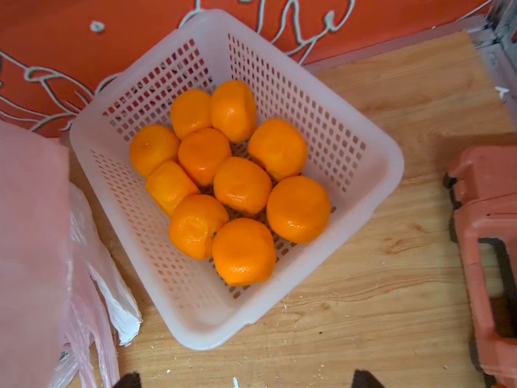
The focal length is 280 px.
Based on the image, is the pale perforated basket at <353, 138> less than 500mm across? Yes.
Which horizontal direction should the pale perforated basket at <353, 138> be moved so that it is in the centre of the image, not off to one side? Left.
